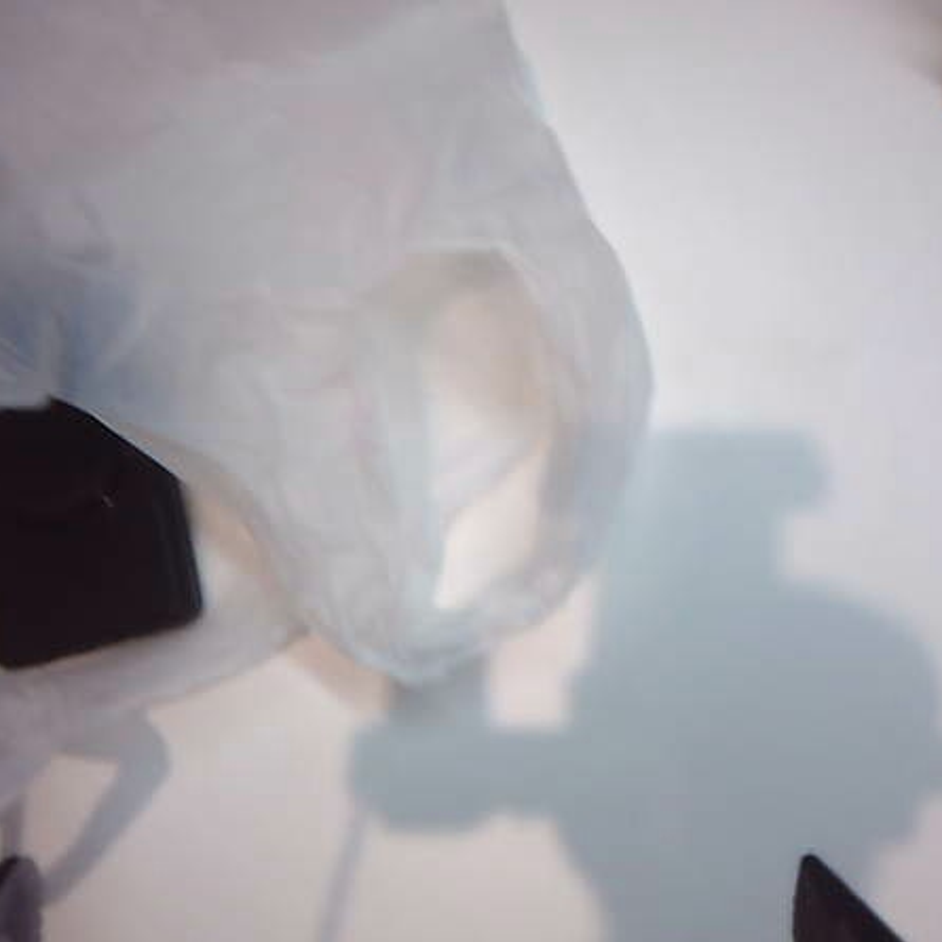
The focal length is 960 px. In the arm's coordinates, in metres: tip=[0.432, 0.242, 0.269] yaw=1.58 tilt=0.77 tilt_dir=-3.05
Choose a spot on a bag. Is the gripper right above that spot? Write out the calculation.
Bag: at (233, 163)
Spot straight below the gripper: (538, 764)
Gap right in the image: about -0.098 m
Gap up in the image: about 0.188 m
Image right, in the arm's axes = (cos(yaw), sin(yaw)) = (cos(1.58), sin(1.58)) = (-0.009, 1.000)
Image up, in the arm's axes = (-sin(yaw), cos(yaw)) = (-1.000, -0.009)
Move = gap right * image right + gap up * image up = -0.098 * (-0.009, 1.000) + 0.188 * (-1.000, -0.009) = (-0.187, -0.100) m
Goal = tip + move = (0.432, 0.242) + (-0.187, -0.100) = (0.245, 0.142) m
Length of the move = sqrt((-0.187)^2 + (-0.100)^2) = 0.212 m
Lined up (within 0.02 m)? 0.212 >= 0.02, so no
